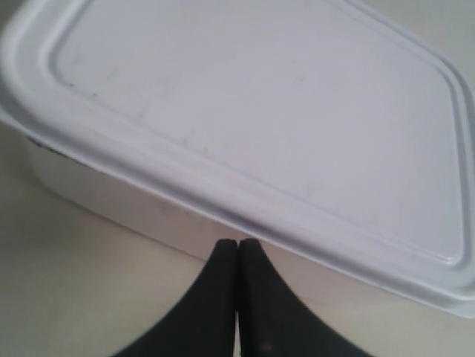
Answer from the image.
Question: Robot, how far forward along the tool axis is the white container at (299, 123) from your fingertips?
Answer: 3 cm or so.

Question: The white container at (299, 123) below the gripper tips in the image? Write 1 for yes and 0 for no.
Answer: 0.

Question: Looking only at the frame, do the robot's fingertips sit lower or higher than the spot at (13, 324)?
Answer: The robot's fingertips are higher in the frame.

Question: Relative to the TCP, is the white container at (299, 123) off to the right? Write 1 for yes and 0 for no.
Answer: 1

